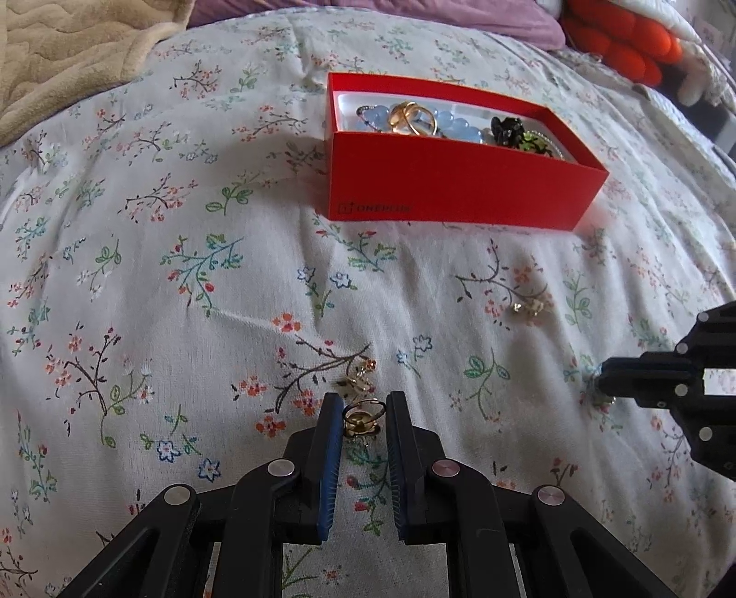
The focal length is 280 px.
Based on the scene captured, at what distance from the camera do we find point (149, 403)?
0.116 metres

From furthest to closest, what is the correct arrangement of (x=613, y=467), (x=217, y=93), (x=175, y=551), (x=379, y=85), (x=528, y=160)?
(x=217, y=93) → (x=379, y=85) → (x=528, y=160) → (x=613, y=467) → (x=175, y=551)

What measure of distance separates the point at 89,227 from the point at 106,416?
0.465 ft

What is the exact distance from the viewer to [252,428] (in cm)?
11.9

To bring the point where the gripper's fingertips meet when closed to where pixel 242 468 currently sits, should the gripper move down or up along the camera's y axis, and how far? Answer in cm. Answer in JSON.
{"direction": "down", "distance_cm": 2.5}

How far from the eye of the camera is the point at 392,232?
0.185 metres

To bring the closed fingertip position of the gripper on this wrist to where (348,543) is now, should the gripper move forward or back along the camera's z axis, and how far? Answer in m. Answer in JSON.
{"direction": "back", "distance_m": 0.032}

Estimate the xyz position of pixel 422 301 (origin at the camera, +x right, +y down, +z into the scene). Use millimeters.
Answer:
(26, -4, 164)

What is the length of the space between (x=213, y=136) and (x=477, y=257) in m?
0.212

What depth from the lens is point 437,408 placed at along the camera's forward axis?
136 mm

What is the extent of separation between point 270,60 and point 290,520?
393 millimetres

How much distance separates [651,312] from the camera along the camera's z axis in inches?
7.02

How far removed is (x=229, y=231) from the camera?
0.166 metres

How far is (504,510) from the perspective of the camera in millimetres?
67

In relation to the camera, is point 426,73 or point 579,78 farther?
point 579,78

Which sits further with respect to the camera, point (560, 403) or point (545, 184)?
point (545, 184)

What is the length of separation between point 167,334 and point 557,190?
23.3 centimetres

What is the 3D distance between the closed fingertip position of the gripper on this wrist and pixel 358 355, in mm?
20

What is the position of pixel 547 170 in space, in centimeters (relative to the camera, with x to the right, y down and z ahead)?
(10.6, -8.2, 16.8)

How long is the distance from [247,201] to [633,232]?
297 mm

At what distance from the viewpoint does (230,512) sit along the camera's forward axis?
60mm

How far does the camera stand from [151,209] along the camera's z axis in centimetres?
17.3

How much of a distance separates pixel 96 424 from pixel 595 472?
0.229 metres

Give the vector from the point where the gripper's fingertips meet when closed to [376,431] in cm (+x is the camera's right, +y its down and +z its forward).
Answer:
(0.3, 1.3, -0.6)

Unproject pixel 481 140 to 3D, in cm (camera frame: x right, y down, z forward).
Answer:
(7.4, -11.1, 19.3)

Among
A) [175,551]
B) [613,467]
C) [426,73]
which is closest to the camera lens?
[175,551]

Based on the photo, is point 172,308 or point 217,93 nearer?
point 172,308
